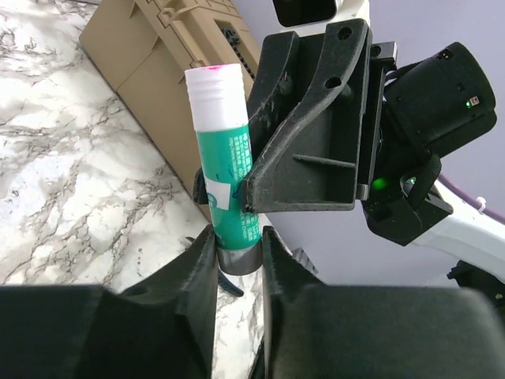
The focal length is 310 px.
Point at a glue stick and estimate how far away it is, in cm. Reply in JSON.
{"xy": [216, 92], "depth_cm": 10.0}
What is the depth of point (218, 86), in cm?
9.9
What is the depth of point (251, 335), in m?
0.556
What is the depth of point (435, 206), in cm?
26.6
